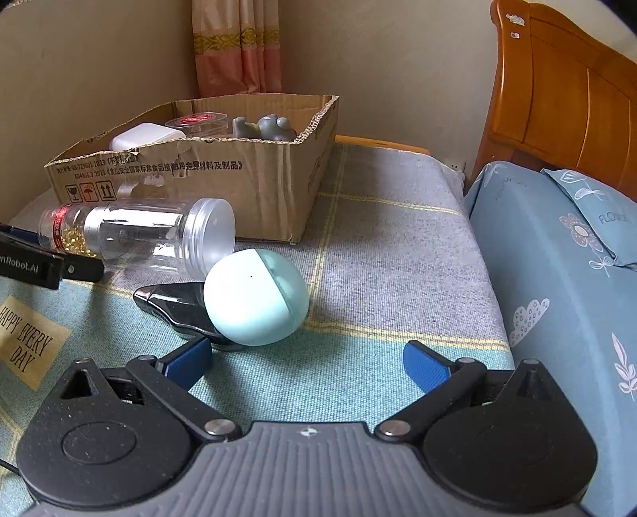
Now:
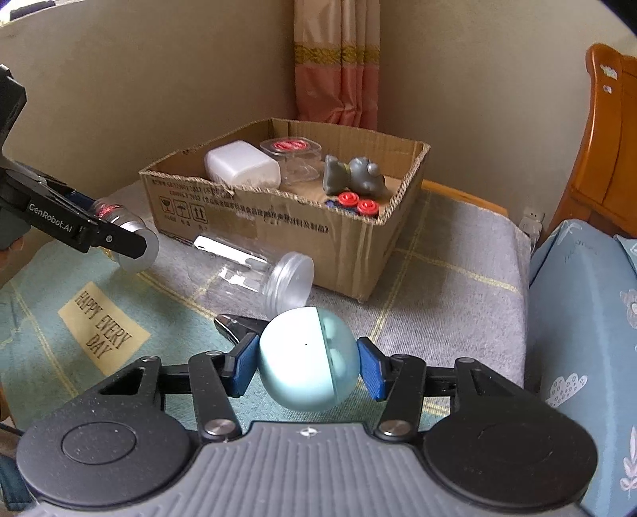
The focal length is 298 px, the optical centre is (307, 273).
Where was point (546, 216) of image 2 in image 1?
[468, 164]
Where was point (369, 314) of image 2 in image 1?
[306, 255]
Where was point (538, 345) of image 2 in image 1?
hidden
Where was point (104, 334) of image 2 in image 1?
[26, 344]
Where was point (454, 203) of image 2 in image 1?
[372, 149]
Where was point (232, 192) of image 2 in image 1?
[136, 152]
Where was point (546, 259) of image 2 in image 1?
[476, 201]
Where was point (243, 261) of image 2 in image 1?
[154, 219]
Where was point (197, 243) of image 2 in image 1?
[106, 217]
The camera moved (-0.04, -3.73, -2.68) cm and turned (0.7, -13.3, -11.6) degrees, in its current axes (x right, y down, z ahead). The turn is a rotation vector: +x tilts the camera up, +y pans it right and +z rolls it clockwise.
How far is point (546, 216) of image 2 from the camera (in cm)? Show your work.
Same point in image 1: (468, 164)
Lens distortion: too large to triangulate
Depth by eye: about 81.2 cm
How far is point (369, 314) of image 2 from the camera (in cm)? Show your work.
Same point in image 1: (306, 255)
Lens distortion: small
Without the rotation = (306, 255) rotated by (-0.7, 13.3, 11.6) degrees = (379, 265)
Disparity in y = 265 - 314 = -49 px
Pixels from centre = 265 - 273 = -8 px
Depth = (focal length * move down - pixels from centre * move ahead) / disparity = (298 * (-3.73) - (-8) * (-2.68)) / (-49) = (-1111.54 - 21.44) / (-49) = -1132.98 / (-49) = 23.1 cm
